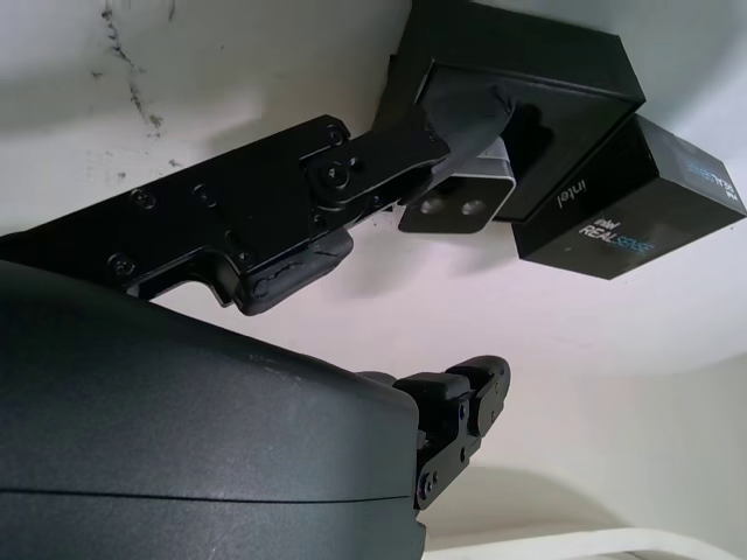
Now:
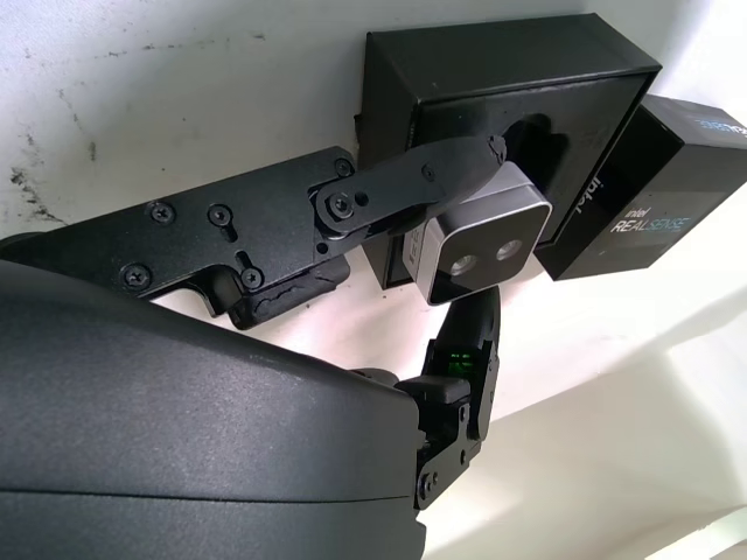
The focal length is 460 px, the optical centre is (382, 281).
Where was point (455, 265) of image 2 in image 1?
[427, 204]
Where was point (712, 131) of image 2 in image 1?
[695, 176]
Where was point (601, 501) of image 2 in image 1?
[513, 482]
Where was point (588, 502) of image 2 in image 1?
[501, 479]
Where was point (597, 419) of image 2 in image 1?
[537, 413]
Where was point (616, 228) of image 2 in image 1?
[585, 230]
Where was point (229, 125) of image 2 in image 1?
[285, 27]
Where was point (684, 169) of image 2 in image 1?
[655, 199]
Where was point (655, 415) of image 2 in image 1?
[590, 429]
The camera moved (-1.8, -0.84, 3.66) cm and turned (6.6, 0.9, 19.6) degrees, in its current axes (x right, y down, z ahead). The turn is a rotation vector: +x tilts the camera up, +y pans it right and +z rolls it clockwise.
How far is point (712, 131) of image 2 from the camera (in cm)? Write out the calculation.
In image 1: (695, 176)
Lens distortion: small
Corrected for the turn = (695, 176) rotated by (-6.6, -0.9, -19.6) degrees = (633, 137)
Parallax in x = 633 - 712 = -79 px
Pixels from centre = 633 - 382 = 251 px
Depth = (focal length · move right - pixels from centre · move ahead) / parallax = (460 · (-1.8) - 251 · 3.66) / (-79) = (-828 - 918.66) / (-79) = -1746.66 / (-79) = 22.1 cm
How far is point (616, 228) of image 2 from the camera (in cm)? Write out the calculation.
In image 1: (585, 230)
Lens distortion: small
Corrected for the turn = (585, 230) rotated by (-6.6, -0.9, -19.6) degrees = (554, 220)
Parallax in x = 554 - 616 = -62 px
Pixels from centre = 554 - 382 = 172 px
Depth = (focal length · move right - pixels from centre · move ahead) / parallax = (460 · (-1.8) - 172 · 3.66) / (-62) = (-828 - 629.52) / (-62) = -1457.52 / (-62) = 23.5 cm
